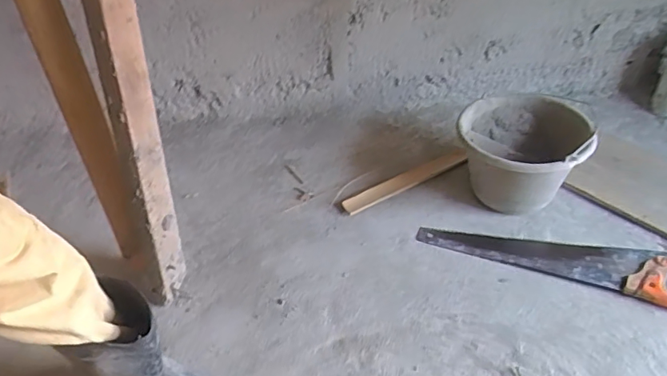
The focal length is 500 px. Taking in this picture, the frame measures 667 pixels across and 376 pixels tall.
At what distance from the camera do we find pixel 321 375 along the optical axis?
77.7 centimetres

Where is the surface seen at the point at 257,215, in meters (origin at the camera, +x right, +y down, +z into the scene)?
(-0.158, 0.057, 1.026)

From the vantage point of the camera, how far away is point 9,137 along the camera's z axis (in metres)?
1.198

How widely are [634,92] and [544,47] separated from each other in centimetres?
26.0

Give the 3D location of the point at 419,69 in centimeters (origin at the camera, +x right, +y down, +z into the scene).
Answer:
(20.0, -27.6, 115.2)

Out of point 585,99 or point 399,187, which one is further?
point 585,99

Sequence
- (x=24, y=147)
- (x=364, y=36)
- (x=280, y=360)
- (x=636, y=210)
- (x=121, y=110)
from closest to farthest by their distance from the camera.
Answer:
(x=121, y=110) → (x=280, y=360) → (x=636, y=210) → (x=364, y=36) → (x=24, y=147)

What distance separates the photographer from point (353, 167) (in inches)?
42.23

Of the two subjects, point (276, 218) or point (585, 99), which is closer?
point (276, 218)

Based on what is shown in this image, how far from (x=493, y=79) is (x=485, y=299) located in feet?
1.791

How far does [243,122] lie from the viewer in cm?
118.1

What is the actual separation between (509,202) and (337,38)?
50.7 centimetres

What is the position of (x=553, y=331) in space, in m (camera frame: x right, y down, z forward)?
(0.355, 0.232, 0.800)

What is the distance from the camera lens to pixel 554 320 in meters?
0.812

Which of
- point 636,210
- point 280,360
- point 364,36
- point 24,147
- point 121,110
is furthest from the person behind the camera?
point 24,147

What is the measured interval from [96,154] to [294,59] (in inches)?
19.53

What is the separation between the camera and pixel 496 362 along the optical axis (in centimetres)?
78.1

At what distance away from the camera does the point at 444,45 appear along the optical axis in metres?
1.108

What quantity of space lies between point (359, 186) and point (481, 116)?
285 mm

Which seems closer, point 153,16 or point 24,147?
point 153,16

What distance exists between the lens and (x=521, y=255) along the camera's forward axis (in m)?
0.903

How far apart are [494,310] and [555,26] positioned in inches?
25.15

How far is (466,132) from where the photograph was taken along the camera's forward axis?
946 millimetres
